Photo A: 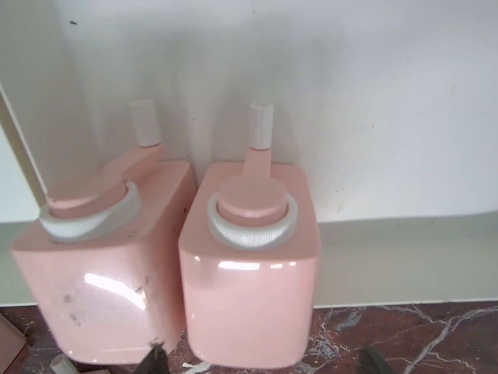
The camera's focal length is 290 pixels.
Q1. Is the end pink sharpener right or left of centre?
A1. Left.

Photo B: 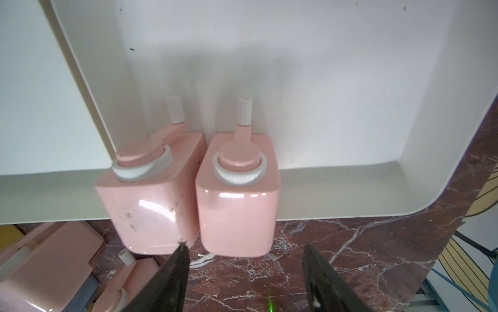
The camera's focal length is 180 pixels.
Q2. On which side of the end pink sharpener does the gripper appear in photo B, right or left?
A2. Right.

